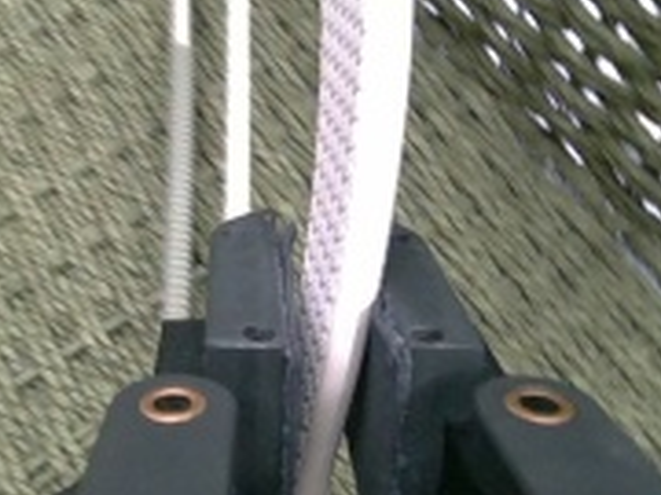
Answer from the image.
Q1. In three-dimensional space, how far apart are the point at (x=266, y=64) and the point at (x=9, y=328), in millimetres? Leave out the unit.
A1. 107

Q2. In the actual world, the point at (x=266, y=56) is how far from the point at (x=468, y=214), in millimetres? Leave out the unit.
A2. 76

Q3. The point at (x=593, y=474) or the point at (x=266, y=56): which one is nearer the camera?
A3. point at (x=593, y=474)

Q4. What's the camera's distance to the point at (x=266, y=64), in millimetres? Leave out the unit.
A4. 237

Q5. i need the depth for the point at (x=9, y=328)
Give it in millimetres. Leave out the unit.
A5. 199

